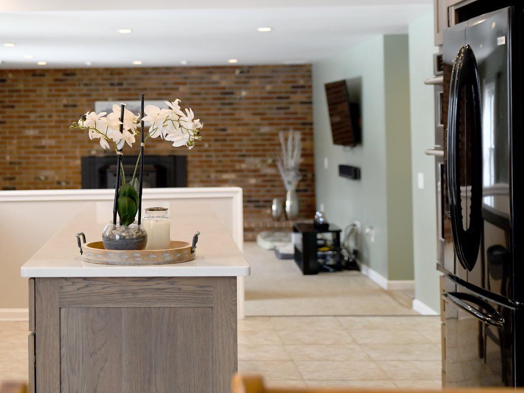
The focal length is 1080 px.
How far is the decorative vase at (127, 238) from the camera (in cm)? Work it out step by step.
Edge pixels: (102, 235), (147, 238)
Actual size ≈ 14.8 cm
Size in pixels = √((147 - 102)² + (238 - 235)²) = 45 px
Distance = focal length × actual size / size in pixels = 1080 × 14.8 / 45 = 355.2 cm
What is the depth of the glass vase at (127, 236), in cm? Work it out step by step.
Edge pixels: (102, 235), (146, 238)
Actual size ≈ 14.8 cm
Size in pixels = √((146 - 102)² + (238 - 235)²) = 44 px
Distance = focal length × actual size / size in pixels = 1080 × 14.8 / 44 = 363.3 cm
